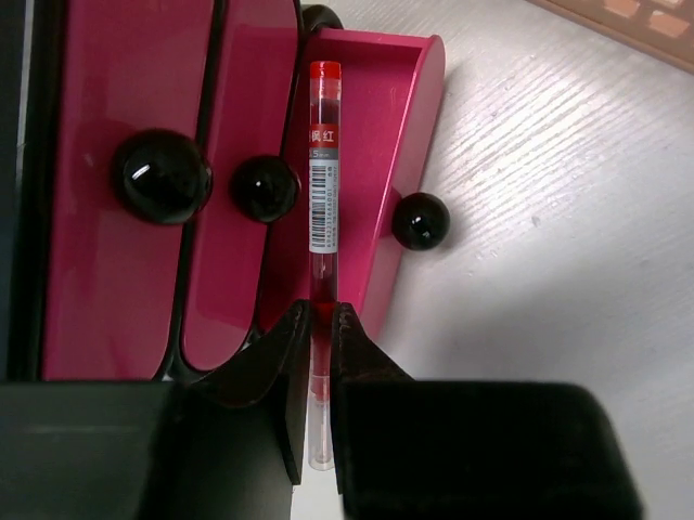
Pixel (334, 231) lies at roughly 14.0 cm from the camera.
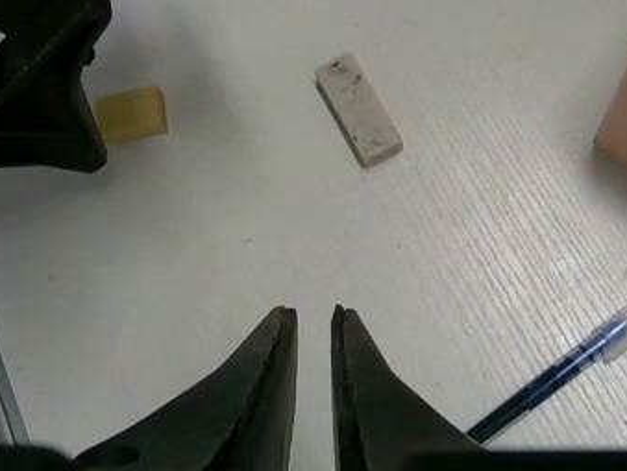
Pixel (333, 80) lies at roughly 35.1 cm from the camera.
